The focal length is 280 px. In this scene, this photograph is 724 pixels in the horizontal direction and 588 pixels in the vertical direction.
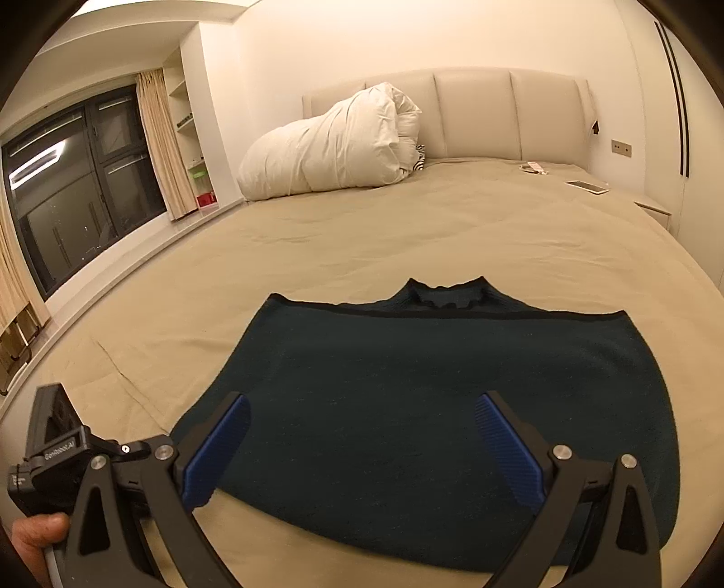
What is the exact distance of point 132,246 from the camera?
1822 millimetres

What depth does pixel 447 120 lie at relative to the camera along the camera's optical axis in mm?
1278

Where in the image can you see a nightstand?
(651, 209)

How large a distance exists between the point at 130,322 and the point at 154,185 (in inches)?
93.94

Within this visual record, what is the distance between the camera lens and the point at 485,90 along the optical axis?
1.088 m

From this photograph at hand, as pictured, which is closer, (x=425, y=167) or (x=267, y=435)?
(x=267, y=435)

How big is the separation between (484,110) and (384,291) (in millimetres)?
1511

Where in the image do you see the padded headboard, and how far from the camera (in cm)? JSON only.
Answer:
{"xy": [474, 113], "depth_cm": 119.6}

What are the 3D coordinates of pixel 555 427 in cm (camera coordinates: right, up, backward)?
(15.5, -9.1, -17.0)

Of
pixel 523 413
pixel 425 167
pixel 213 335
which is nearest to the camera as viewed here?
pixel 523 413

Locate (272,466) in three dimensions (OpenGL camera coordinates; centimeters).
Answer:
(-7.3, -12.3, -19.2)

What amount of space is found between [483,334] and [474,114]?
1.577 metres

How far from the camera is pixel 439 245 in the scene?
0.501 metres

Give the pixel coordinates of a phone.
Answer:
(587, 186)

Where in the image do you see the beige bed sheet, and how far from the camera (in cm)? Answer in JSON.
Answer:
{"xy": [407, 234], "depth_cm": 57.4}

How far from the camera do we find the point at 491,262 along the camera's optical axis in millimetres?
417

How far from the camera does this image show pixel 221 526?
16.2 cm

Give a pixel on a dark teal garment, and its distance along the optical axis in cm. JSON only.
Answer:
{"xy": [435, 398], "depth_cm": 22.4}

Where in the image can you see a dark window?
(68, 181)

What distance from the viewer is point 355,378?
0.258 meters

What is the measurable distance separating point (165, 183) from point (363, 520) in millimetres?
2818

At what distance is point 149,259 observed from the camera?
1.307 m

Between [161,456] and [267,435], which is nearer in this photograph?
[161,456]
